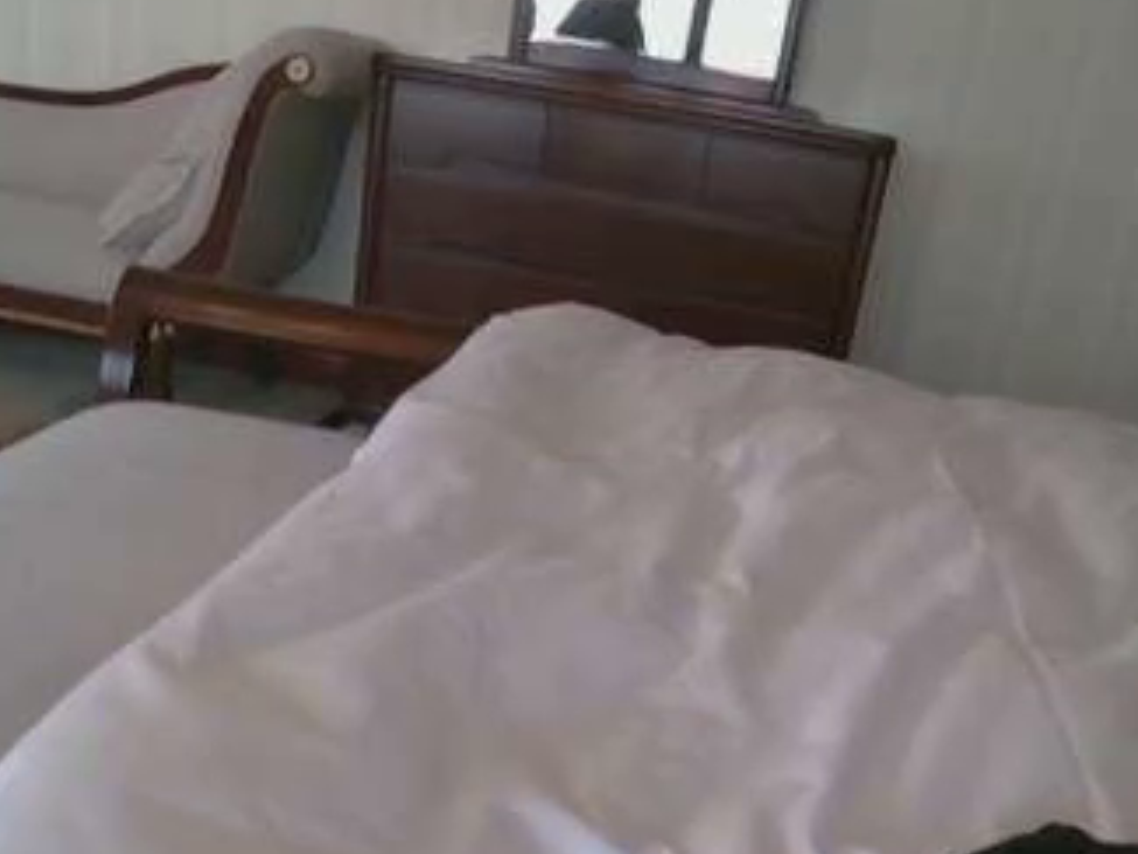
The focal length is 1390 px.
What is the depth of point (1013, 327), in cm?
349.3
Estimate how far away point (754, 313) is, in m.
3.087
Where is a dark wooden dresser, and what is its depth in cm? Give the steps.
Pixel: (719, 222)
Endpoints: (370, 181), (872, 228)
Span in pixels = sqrt((872 - 370)^2 + (228 - 181)^2) = 504 px
True span ≈ 111.2 cm
Distance from the camera = focal length * true span / span in pixels = 1390 * 111.2 / 504 = 306.7 cm
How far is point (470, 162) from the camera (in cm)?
303.9
